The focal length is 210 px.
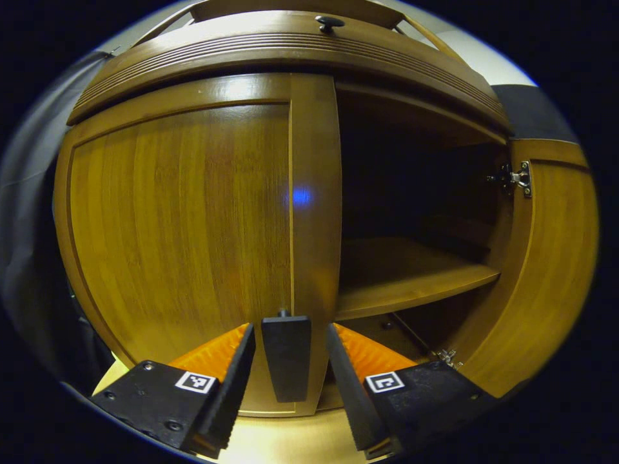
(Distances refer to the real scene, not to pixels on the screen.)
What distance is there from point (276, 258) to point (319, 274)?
33 millimetres

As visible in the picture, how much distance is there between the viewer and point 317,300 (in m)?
0.136

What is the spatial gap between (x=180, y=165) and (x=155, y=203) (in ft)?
0.118

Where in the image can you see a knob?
(329, 22)

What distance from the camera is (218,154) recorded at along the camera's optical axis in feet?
0.387

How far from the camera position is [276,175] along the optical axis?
0.128 meters

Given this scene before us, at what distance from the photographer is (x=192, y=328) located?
14.2 centimetres

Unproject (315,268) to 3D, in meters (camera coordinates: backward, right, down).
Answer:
(-0.130, 0.004, 0.027)

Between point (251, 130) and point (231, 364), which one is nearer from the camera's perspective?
point (231, 364)

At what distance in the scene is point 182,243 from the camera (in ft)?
0.414

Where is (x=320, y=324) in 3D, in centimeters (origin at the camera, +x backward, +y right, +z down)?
(-14.3, 1.0, 8.0)

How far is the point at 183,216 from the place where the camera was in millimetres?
123

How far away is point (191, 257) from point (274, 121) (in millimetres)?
123

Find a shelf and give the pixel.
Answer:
[407, 277]

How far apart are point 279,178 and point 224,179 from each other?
3.6 centimetres

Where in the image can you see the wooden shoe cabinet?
(292, 57)

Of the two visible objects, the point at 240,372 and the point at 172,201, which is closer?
the point at 240,372

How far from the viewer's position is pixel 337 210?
0.125m

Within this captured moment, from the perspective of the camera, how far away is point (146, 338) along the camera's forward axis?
13.7 cm

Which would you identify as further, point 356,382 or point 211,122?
point 211,122
